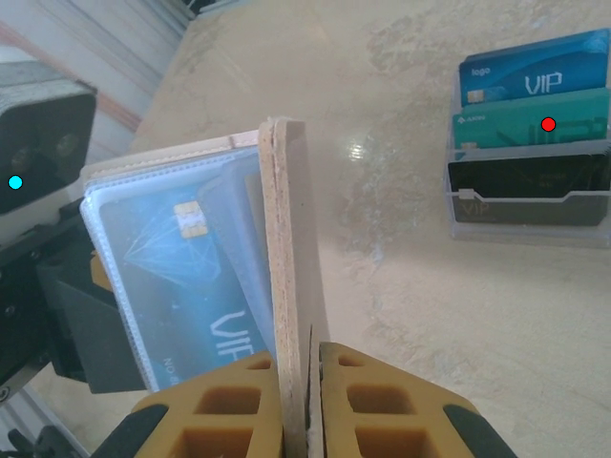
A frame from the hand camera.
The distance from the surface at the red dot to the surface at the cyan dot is 11.7 inches.
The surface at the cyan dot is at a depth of 5.1 inches.
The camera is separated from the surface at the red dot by 9.9 inches.
